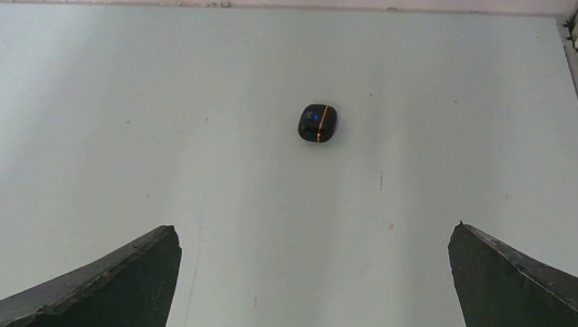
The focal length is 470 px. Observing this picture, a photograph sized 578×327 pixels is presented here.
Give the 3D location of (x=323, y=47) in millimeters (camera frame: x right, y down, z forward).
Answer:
(50, -168, 677)

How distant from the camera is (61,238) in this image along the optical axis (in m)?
0.527

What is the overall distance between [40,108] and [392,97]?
47.6cm

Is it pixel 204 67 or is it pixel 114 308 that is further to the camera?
pixel 204 67

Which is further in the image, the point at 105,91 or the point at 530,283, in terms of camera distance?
the point at 105,91

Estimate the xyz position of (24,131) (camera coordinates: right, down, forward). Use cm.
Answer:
(-34.8, -4.2, 63.2)

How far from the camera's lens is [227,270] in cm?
48.2

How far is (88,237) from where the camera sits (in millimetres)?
523

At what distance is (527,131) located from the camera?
0.548m

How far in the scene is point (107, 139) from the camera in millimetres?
610

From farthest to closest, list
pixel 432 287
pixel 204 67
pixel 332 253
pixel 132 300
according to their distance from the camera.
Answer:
pixel 204 67 → pixel 332 253 → pixel 432 287 → pixel 132 300

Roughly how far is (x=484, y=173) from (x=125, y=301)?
48.7cm

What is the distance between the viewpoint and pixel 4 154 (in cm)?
61.2

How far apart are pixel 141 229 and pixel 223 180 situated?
10.6 cm

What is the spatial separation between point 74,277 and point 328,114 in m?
0.477

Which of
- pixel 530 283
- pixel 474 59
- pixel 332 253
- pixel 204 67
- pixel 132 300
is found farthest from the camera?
pixel 204 67

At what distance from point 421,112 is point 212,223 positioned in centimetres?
29.2

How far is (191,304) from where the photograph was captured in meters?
0.464

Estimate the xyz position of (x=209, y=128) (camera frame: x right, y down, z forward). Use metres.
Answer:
(-0.101, -0.044, 0.603)

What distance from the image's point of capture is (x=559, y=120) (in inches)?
21.79

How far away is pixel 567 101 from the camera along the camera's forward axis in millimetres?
570

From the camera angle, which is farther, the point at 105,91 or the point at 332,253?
the point at 105,91

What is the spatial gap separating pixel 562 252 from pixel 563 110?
201 mm
